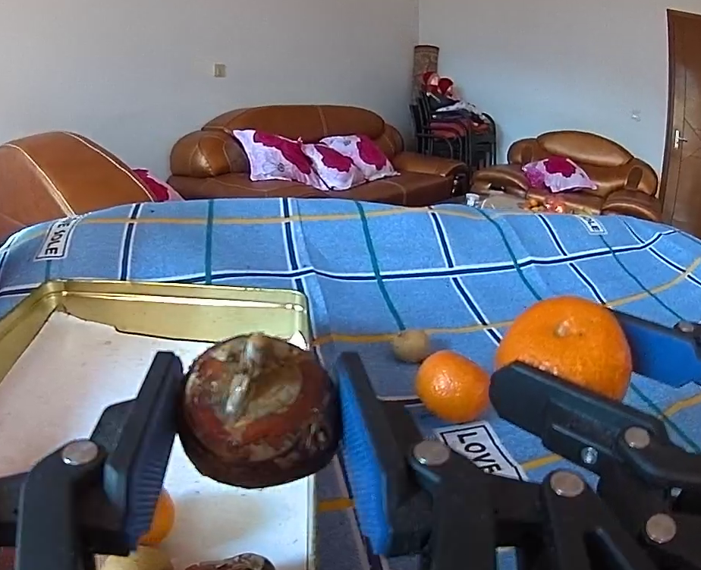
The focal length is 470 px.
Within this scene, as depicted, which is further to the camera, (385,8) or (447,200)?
(385,8)

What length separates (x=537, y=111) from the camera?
3.87 m

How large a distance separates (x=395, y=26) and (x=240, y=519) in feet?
15.21

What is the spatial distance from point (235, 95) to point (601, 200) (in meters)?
2.77

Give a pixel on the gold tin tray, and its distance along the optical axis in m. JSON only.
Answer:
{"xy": [186, 302], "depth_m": 0.310}

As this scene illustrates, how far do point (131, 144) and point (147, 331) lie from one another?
247.8cm

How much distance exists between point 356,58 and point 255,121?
1447mm

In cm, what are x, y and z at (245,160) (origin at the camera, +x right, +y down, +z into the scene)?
(-57.6, -69.5, 247.4)

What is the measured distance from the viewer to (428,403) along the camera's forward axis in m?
0.26

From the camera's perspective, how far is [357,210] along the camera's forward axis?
0.48 metres

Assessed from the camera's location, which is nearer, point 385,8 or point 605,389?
point 605,389

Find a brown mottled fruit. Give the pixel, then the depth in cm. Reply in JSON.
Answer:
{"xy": [257, 408], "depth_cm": 9.9}

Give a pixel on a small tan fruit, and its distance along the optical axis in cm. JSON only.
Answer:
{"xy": [410, 346], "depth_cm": 33.2}

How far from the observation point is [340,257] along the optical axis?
437mm

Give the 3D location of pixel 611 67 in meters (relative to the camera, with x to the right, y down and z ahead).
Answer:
(2.458, -1.820, 3.362)

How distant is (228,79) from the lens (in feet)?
9.06

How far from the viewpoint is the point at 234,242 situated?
424 millimetres

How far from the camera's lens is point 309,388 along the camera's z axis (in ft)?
0.35

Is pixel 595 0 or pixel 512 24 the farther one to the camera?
pixel 512 24

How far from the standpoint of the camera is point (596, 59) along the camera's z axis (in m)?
3.42
